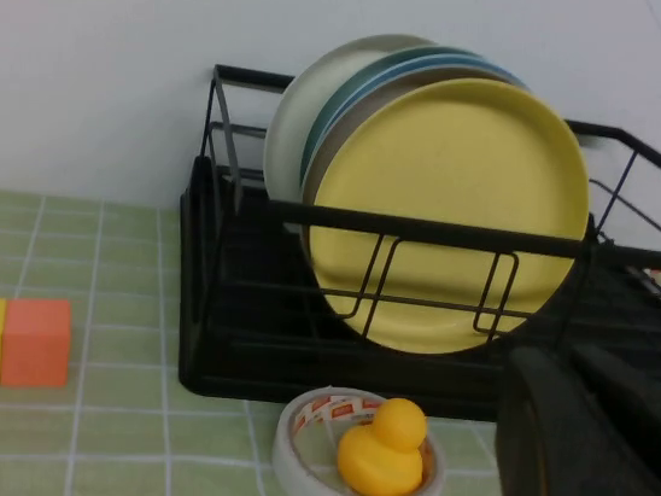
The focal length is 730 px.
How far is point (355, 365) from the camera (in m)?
0.464
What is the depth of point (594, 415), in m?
0.089
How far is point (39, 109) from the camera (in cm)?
64.5
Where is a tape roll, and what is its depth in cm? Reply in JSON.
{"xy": [326, 406], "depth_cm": 44.9}
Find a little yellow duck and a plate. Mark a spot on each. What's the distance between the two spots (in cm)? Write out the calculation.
Little yellow duck: pixel (378, 459), depth ≈ 39.8 cm
Plate: pixel (474, 152), depth ≈ 51.1 cm
Difference across the image ≈ 19.6 cm
Depth difference = 51.1 - 39.8 = 11.3 cm
Straight-line distance = √(difference across the image² + depth difference²) = √(19.6² + 11.3²) = 22.6 cm
